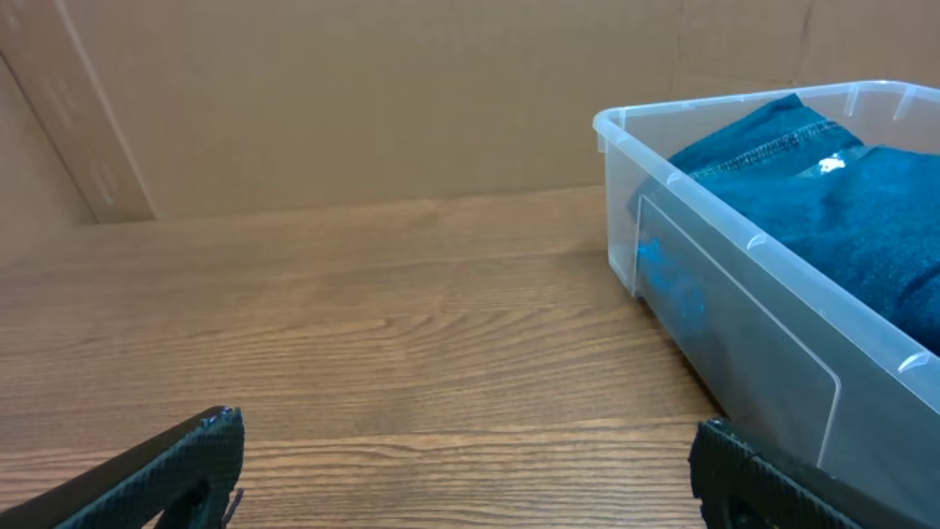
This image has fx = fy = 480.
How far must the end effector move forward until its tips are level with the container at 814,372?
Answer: 3.4 inches
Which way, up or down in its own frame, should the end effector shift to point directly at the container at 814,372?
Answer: down
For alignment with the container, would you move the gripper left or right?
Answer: right
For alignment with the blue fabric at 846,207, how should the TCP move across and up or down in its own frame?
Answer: right by 9.0 inches; down by 0.9 inches
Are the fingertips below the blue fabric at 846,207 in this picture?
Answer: yes
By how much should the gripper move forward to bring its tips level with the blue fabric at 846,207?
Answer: 8.0 inches
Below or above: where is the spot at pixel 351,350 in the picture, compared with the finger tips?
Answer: above
